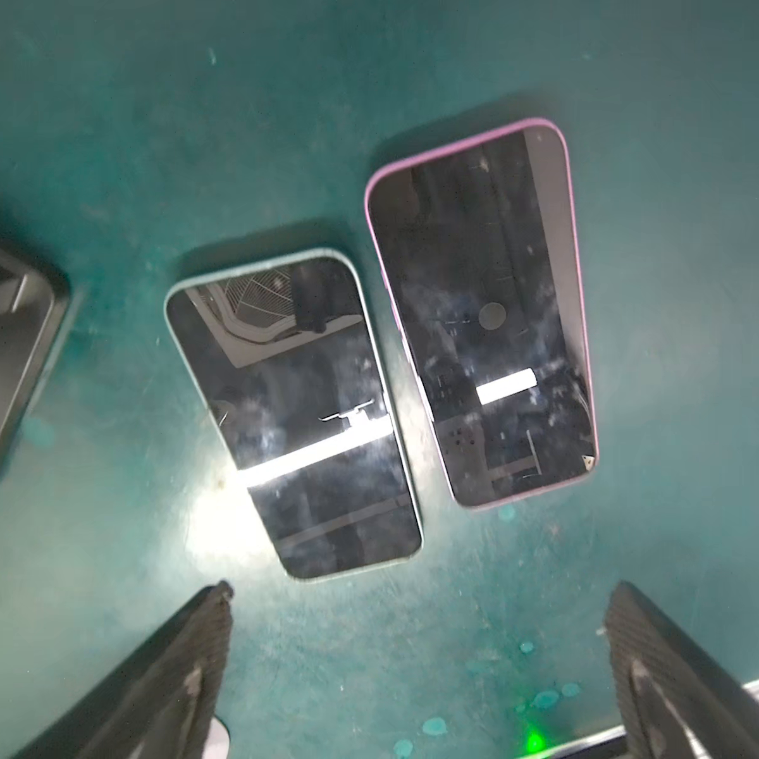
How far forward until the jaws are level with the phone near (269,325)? 8.9 centimetres
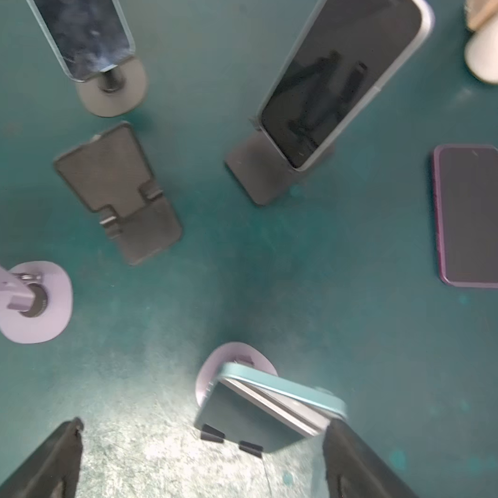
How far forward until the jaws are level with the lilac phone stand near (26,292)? 18.3 centimetres
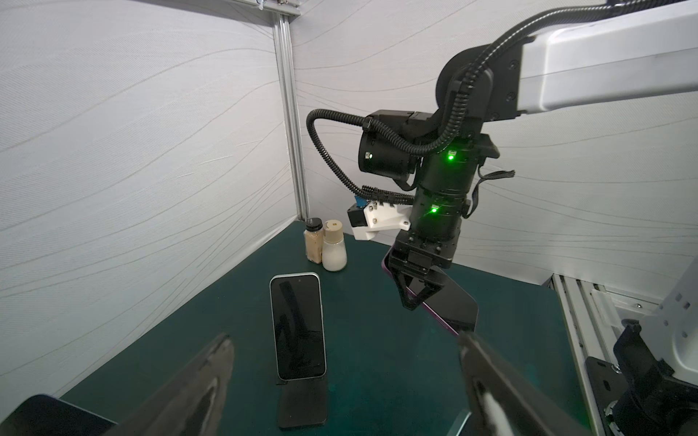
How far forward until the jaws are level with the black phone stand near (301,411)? 13.5 centimetres
